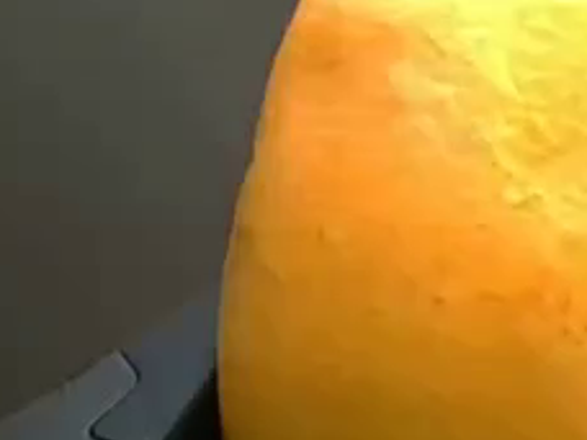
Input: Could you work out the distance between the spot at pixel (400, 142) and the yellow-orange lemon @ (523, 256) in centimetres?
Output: 1.3
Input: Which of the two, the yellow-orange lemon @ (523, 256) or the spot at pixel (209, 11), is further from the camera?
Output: spot at pixel (209, 11)
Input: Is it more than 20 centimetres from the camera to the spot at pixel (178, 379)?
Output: No.
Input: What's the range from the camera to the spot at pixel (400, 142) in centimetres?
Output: 6.3
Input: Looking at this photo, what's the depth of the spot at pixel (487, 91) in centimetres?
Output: 6.2
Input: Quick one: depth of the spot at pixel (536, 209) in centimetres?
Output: 6.0
